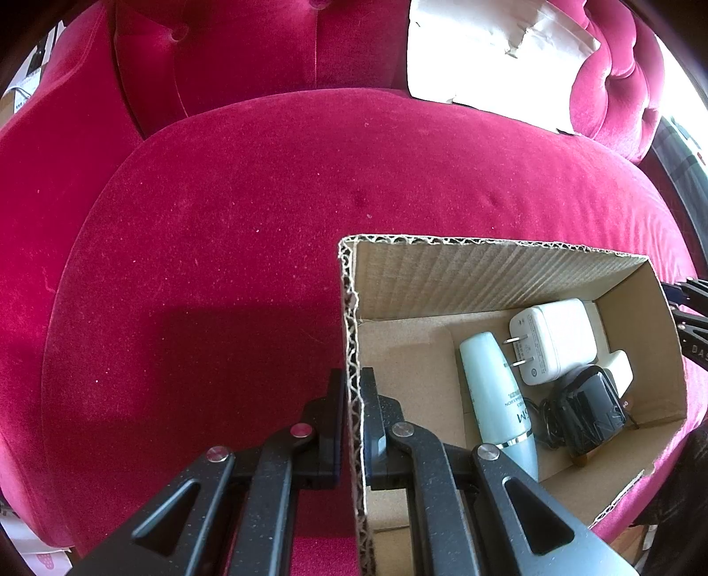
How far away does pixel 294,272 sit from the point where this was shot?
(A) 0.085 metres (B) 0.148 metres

(B) 0.148 metres

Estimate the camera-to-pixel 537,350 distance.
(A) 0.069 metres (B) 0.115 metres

(B) 0.115 metres

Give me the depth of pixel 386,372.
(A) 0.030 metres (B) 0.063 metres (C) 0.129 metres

(C) 0.129 metres

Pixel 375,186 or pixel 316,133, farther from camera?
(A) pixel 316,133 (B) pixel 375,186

(A) pixel 316,133

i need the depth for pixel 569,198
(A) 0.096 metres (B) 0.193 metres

(B) 0.193 metres

